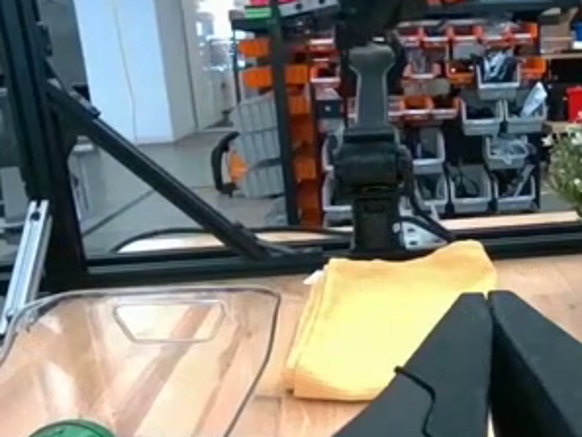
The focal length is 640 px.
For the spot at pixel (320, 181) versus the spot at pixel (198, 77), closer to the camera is the spot at pixel (320, 181).
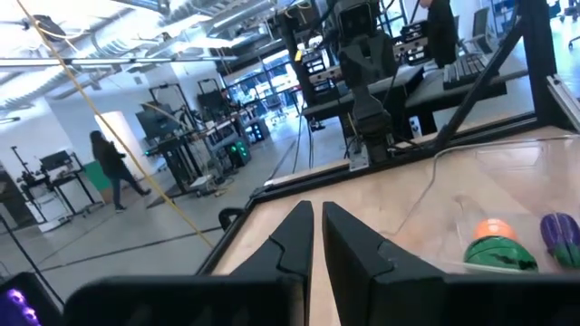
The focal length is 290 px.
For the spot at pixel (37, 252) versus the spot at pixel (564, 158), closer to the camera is the spot at pixel (564, 158).
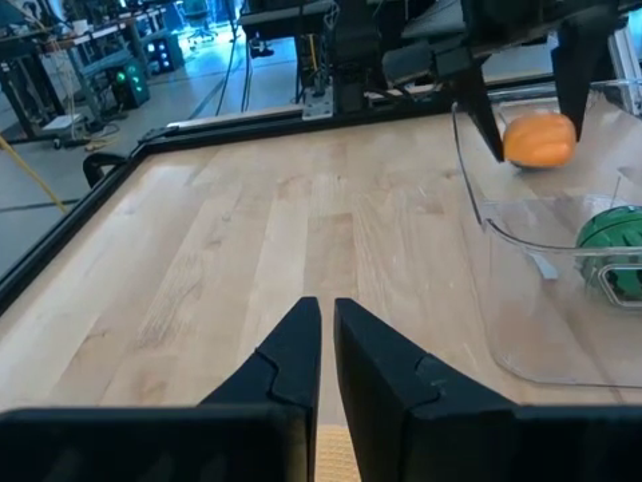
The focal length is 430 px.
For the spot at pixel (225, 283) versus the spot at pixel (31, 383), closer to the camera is the spot at pixel (31, 383).
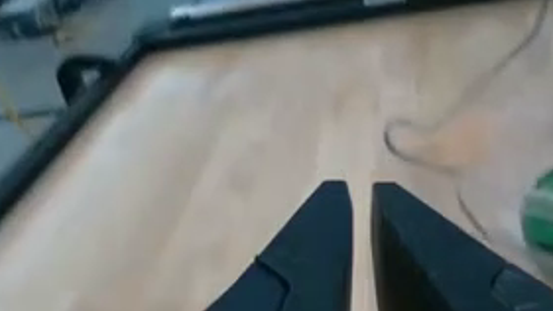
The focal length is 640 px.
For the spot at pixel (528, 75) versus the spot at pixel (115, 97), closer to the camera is the spot at pixel (528, 75).
